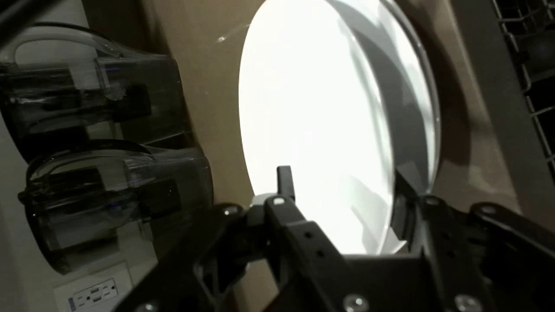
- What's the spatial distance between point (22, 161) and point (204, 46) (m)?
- about 0.419 metres
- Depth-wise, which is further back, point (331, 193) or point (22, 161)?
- point (22, 161)
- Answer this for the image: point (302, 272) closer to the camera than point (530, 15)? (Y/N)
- Y
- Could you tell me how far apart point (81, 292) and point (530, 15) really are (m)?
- about 0.798 metres
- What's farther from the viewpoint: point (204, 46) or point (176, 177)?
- point (176, 177)
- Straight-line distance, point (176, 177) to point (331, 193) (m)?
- about 0.368 metres
